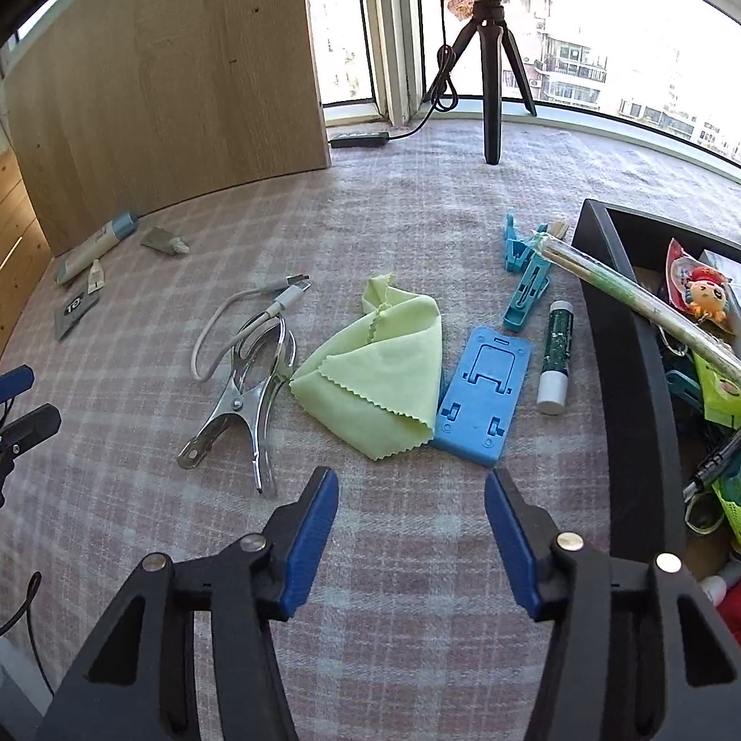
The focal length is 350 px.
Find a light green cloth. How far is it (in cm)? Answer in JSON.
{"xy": [372, 381], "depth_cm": 17.2}
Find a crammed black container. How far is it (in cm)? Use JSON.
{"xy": [637, 412], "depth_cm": 13.3}
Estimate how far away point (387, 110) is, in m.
0.352
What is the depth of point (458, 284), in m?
0.219
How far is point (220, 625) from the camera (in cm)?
4.8
